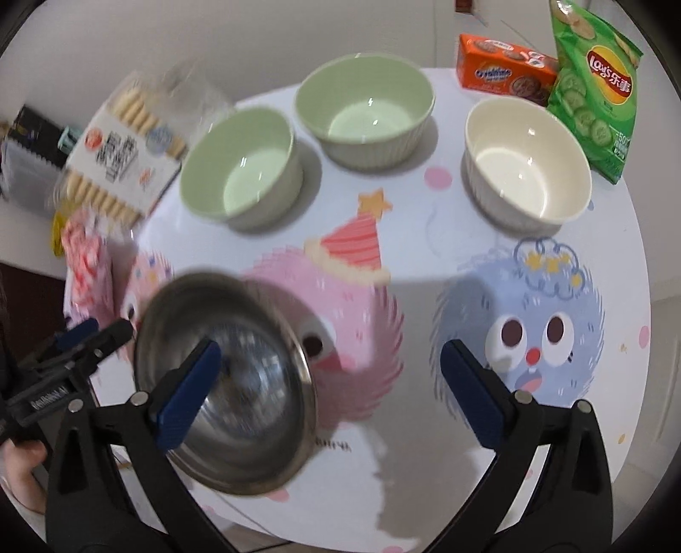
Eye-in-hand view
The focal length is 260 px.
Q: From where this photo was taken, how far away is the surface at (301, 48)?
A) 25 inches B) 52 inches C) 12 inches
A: A)
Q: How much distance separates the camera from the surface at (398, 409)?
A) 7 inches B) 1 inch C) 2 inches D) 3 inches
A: A)
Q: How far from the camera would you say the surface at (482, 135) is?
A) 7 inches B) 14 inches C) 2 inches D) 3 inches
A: A)
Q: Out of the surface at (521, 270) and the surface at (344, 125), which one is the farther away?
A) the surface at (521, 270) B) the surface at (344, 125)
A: B)
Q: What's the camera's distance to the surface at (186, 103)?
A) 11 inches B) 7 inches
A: B)
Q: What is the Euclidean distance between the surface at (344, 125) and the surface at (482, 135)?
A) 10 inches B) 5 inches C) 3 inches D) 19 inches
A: B)
